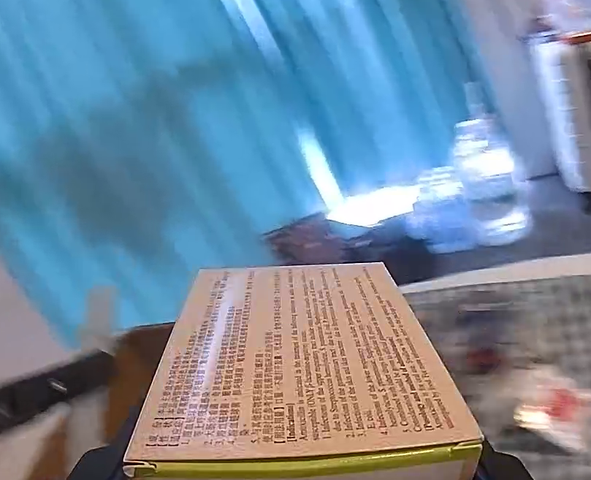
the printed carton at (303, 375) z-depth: 0.11 m
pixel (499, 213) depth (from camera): 1.52 m
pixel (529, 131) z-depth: 1.78 m
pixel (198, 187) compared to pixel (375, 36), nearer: pixel (198, 187)
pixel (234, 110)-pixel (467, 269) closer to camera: pixel (467, 269)
